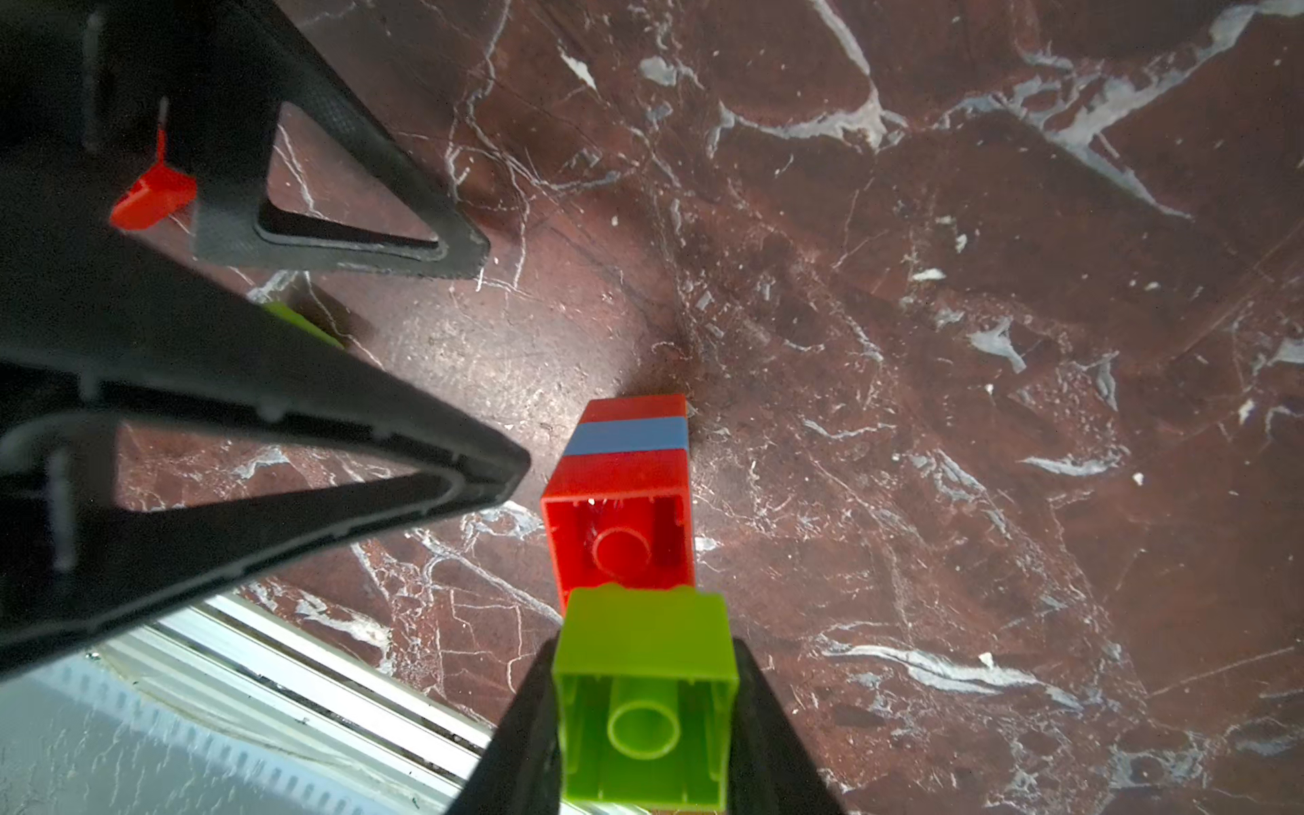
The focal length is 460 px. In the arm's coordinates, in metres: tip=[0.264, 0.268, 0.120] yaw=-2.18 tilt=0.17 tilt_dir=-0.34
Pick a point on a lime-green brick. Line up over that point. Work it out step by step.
Lime-green brick: pixel (645, 669)
Where the gripper would land: (644, 661)
Gap right in the image ~ 0.001 m
Gap up in the image ~ 0.013 m
Image right, in the arm's axes = (cos(yaw), sin(yaw)) = (cos(-2.18), sin(-2.18)) = (-0.572, -0.820)
Image up, in the arm's axes = (-sin(yaw), cos(yaw)) = (0.820, -0.572)
Move = gap right * image right + gap up * image up = 0.001 * (-0.572, -0.820) + 0.013 * (0.820, -0.572) = (0.010, -0.008) m
Goal = tip + move = (0.264, 0.268) + (0.010, -0.008) = (0.274, 0.260) m
Distance to move = sqrt(0.010**2 + (-0.008)**2) = 0.013 m
Lined up to begin with (within 0.02 m)? 0.013 < 0.02, so yes
